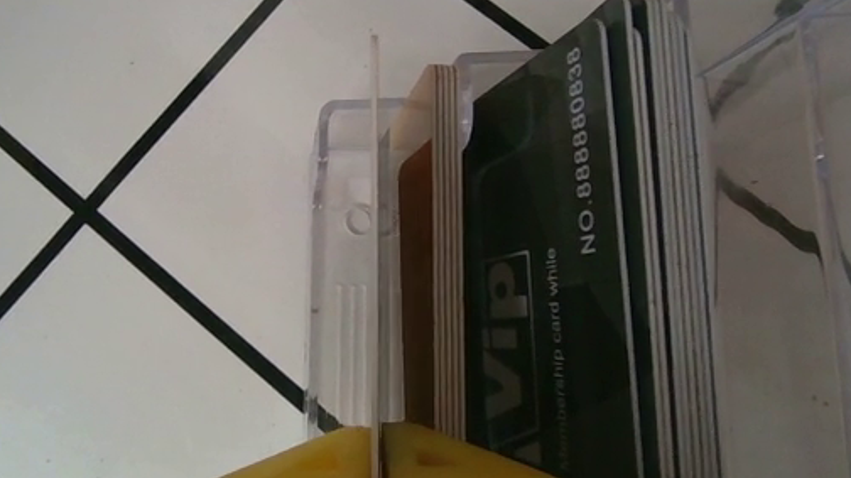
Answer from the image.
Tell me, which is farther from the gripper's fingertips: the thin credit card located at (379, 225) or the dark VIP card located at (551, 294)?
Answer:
thin credit card
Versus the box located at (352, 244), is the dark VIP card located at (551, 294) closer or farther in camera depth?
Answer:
closer
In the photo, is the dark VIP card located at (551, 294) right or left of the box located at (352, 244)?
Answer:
right
